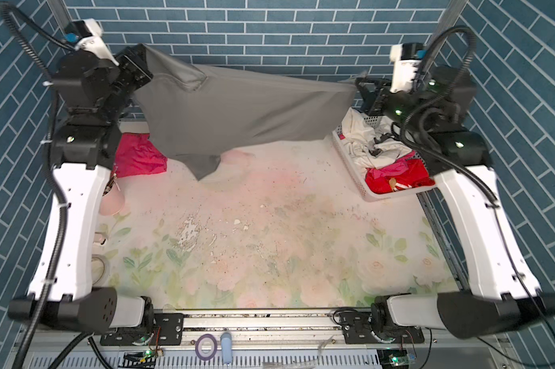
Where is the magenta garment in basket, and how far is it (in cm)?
(386, 170), 101.0 cm
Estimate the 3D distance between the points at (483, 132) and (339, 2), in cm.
55.3
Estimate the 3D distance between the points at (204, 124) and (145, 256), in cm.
43.0
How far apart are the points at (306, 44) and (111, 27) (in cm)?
64.7
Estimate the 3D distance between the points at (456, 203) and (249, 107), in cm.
48.3
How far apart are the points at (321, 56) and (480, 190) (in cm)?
72.3
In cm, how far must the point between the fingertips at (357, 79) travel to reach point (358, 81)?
0.8
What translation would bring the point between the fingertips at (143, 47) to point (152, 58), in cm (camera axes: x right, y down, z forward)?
1.4, 1.6, 1.8
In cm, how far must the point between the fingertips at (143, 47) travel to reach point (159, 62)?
4.3
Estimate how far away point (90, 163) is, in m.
0.42
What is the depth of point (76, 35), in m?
0.48
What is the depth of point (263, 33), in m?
0.97
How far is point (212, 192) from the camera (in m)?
1.02
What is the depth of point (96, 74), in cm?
42.6
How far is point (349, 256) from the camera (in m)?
0.88
